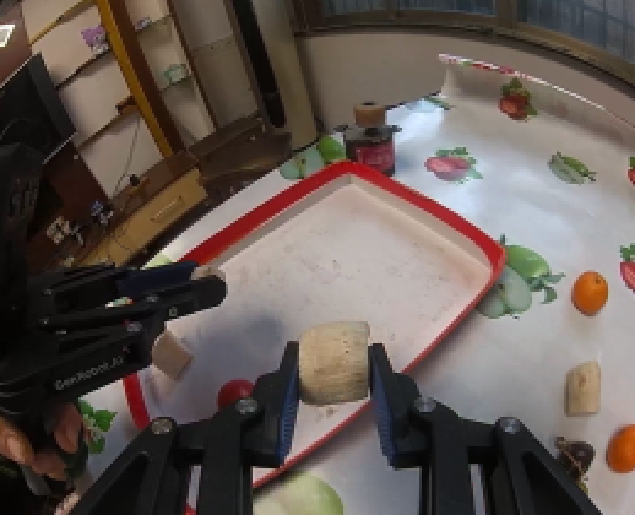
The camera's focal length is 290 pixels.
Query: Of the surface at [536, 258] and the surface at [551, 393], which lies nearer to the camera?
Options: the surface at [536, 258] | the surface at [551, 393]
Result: the surface at [551, 393]
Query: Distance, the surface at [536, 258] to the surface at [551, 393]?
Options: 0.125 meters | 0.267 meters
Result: 0.125 meters
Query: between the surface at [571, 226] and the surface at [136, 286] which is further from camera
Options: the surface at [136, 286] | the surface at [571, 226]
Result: the surface at [571, 226]
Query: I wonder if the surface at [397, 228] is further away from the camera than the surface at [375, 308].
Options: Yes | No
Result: Yes
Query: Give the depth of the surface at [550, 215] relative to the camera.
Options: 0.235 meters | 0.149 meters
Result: 0.235 meters
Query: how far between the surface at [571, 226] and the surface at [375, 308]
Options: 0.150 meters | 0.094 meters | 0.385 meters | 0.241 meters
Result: 0.241 meters
